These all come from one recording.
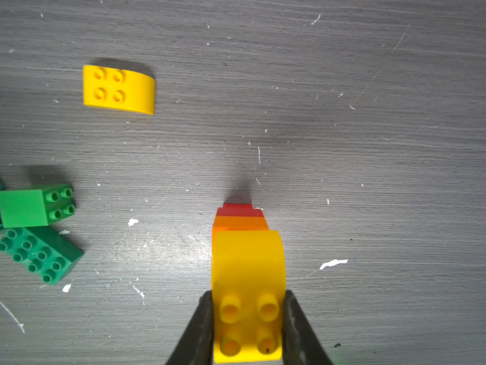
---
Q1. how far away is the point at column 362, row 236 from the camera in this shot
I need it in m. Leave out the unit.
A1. 0.230

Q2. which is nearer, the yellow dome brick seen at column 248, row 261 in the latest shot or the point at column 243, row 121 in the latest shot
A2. yellow dome brick seen at column 248, row 261 in the latest shot

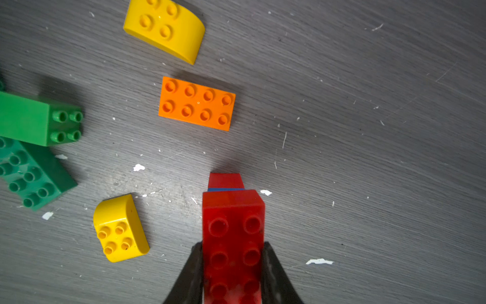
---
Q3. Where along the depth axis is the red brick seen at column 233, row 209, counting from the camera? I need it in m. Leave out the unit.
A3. 0.081

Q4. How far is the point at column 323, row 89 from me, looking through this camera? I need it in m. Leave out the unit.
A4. 0.167

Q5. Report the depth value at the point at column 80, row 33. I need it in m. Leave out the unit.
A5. 0.148

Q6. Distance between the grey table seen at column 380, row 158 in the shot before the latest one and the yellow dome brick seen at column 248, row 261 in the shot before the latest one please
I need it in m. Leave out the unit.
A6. 0.206

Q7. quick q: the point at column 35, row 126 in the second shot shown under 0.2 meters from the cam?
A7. yes

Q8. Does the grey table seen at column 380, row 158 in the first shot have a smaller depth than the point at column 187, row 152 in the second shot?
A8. no

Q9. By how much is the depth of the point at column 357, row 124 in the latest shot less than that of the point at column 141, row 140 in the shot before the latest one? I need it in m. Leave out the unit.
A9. 0.038

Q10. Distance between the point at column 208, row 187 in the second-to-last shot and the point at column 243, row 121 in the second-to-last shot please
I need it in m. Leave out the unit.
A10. 0.074

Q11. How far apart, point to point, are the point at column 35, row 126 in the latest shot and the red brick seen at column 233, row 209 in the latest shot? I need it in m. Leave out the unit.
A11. 0.163

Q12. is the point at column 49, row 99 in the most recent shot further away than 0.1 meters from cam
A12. yes

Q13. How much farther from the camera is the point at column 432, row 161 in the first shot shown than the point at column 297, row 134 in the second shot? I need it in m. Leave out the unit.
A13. 0.045

